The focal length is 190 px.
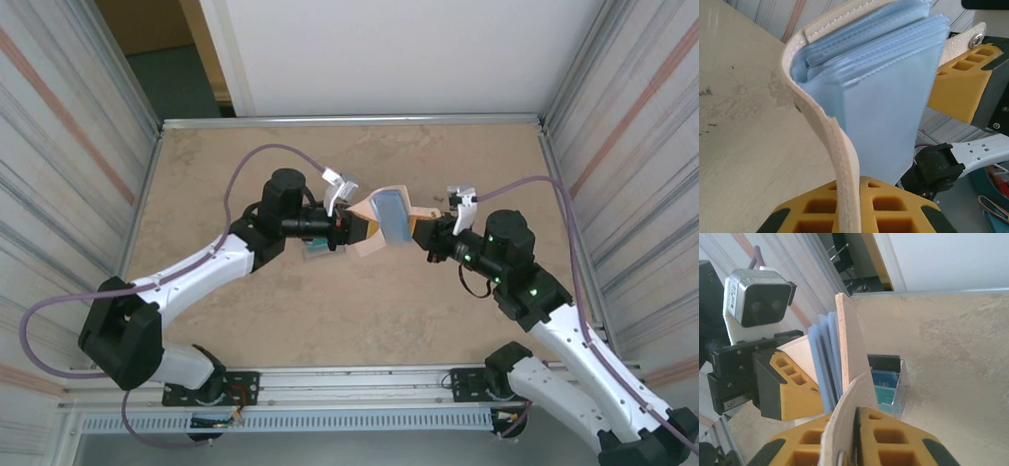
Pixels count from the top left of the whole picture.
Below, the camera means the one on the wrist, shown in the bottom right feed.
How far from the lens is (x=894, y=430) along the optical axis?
0.072m

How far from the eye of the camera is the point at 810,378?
0.161 meters

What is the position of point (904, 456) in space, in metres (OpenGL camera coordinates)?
(0.016, -0.034, -0.060)

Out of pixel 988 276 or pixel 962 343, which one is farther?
pixel 988 276

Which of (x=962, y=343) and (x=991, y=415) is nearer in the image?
(x=991, y=415)

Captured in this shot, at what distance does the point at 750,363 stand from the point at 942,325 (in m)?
0.476

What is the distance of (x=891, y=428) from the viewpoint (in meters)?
0.072

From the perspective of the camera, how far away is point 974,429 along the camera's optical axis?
31.1 cm

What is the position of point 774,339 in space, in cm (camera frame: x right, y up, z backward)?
(-7.8, 0.9, -19.0)

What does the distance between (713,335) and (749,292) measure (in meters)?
0.108

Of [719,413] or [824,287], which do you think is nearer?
[719,413]

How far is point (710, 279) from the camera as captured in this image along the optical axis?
194 mm

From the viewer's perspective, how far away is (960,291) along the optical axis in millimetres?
574

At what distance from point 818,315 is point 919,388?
63.0cm

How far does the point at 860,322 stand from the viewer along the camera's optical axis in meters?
0.710

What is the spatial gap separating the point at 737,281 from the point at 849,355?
4.27 inches

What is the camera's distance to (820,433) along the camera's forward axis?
0.235 feet
